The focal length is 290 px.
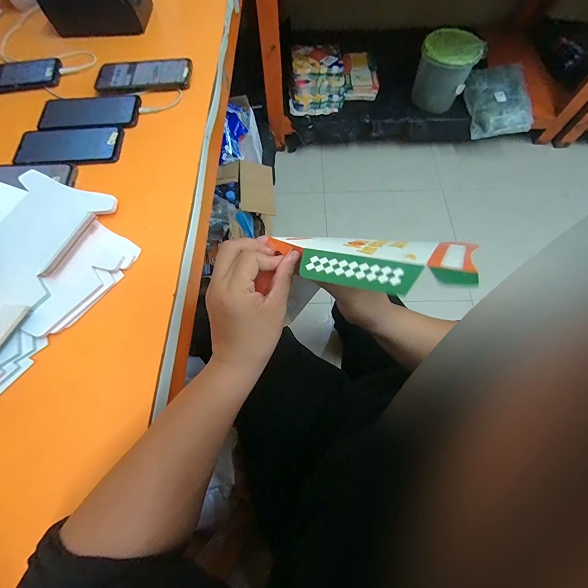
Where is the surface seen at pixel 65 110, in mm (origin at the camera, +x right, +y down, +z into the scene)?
(-397, -319, 509)

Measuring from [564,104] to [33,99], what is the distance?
221.0 centimetres

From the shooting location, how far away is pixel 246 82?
1.279 meters

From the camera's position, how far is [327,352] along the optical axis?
0.730m

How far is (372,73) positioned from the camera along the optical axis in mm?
1444

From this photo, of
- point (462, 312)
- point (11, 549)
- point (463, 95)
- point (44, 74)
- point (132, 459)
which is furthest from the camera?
point (463, 95)

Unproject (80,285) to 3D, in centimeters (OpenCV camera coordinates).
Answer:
(-27.5, -1.2, 37.8)

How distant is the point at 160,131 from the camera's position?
0.495m

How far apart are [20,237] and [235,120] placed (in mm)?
880

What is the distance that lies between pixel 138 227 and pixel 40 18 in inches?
25.12

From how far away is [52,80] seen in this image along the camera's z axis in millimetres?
544

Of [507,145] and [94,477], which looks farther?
[507,145]

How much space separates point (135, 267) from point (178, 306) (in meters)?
0.081

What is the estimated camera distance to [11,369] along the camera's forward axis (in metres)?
0.341

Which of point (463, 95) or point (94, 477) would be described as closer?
point (94, 477)

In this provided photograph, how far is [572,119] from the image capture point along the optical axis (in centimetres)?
139.4

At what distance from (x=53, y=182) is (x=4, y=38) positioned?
1.531 feet

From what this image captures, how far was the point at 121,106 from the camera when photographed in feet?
1.647

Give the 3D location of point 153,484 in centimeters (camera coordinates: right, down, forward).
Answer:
(-11.2, 15.1, 23.2)

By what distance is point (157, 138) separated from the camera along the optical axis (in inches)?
19.23

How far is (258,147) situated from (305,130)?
0.379m

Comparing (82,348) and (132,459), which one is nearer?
(132,459)

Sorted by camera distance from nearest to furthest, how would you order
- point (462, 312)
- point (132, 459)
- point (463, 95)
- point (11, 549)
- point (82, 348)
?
point (132, 459) < point (11, 549) < point (82, 348) < point (462, 312) < point (463, 95)
